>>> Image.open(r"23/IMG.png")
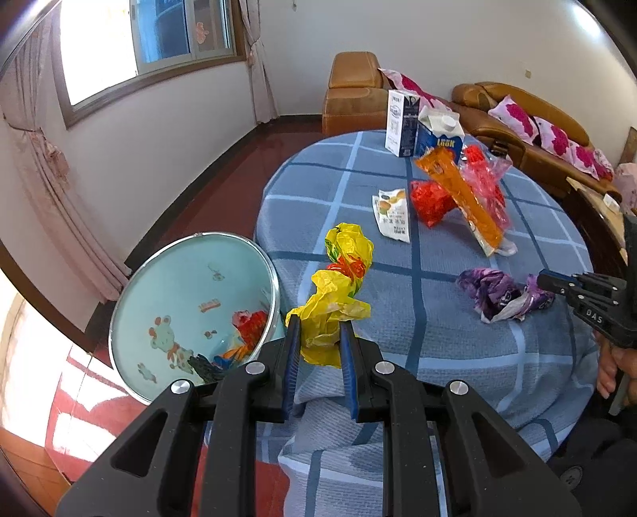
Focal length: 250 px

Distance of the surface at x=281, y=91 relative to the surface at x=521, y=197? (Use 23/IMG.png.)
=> I'd say 100.1 inches.
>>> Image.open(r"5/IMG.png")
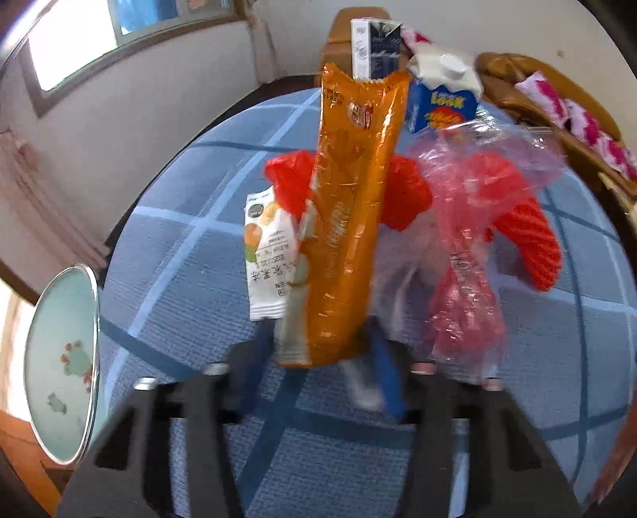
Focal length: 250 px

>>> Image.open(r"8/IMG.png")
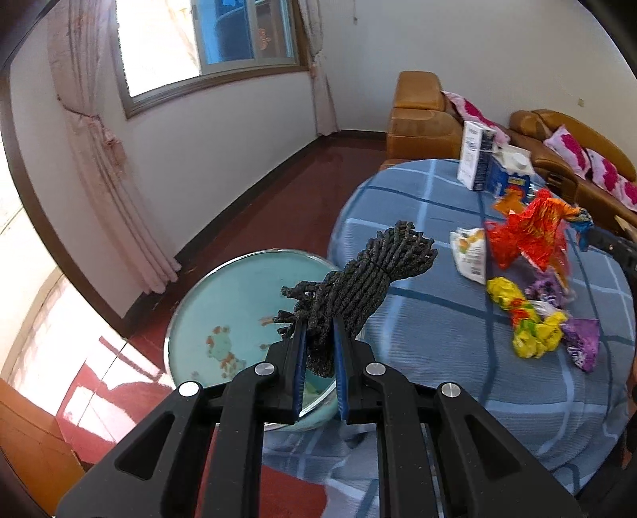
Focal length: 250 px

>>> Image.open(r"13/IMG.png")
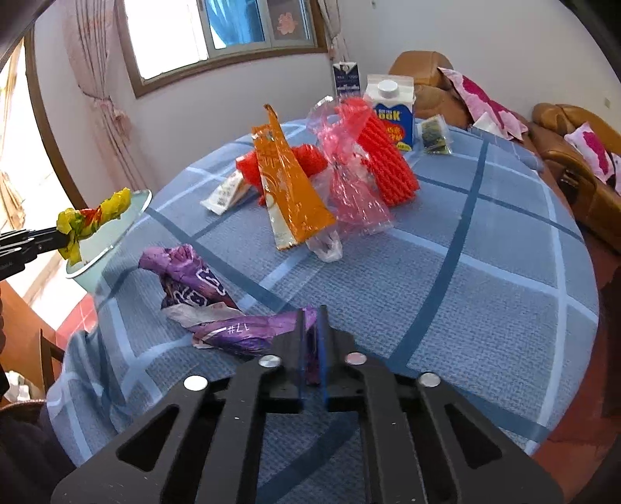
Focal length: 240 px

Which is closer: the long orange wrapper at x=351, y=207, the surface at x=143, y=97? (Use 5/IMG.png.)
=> Going with the long orange wrapper at x=351, y=207.
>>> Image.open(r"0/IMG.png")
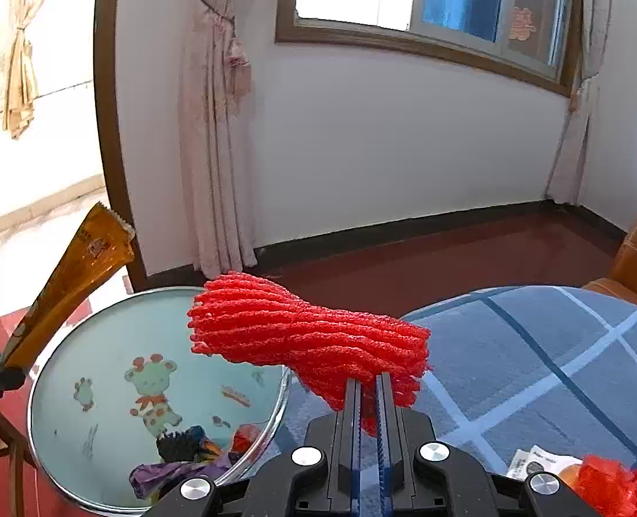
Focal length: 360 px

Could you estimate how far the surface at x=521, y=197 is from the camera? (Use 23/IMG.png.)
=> Depth: 13.4 inches.
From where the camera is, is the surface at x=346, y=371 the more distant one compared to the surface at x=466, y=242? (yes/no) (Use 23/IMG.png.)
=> No
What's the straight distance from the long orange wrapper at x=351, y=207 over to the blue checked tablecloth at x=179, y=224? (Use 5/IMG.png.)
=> Roughly 5.7 inches.
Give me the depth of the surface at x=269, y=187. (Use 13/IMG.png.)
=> 7.7 inches or so.
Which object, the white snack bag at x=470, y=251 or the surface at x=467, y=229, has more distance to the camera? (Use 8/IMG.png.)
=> That's the surface at x=467, y=229.
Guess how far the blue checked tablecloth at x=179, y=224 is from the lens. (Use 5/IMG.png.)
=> Roughly 6.7 inches from the viewpoint.
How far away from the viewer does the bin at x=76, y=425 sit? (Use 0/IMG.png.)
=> Its depth is about 9.7 inches.
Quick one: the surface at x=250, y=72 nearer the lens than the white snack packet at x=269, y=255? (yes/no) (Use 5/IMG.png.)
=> No
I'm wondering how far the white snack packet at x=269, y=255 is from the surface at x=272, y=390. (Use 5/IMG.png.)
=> Close to 2.9 inches.
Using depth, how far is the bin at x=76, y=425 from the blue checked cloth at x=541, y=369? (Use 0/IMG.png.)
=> Approximately 16.0 inches.
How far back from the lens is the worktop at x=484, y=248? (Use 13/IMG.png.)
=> I'd estimate 6.1 inches.
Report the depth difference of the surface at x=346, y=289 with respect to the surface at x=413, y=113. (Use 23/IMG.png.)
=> Depth difference is -9.5 inches.
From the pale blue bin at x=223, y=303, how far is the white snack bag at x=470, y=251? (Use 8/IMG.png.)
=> It comes to 13.0 inches.
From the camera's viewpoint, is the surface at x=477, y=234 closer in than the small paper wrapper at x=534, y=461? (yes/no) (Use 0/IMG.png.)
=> No
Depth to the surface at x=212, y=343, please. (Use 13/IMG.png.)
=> I'd say 4.7 inches.
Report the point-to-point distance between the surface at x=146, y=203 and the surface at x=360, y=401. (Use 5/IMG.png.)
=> 9.4 inches
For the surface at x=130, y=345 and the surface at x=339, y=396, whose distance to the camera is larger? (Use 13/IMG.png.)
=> Looks like the surface at x=130, y=345.
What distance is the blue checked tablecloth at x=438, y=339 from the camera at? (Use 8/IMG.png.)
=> It's 7.6 inches away.
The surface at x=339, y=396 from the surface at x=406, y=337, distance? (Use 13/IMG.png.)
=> Somewhere around 3.0 inches.
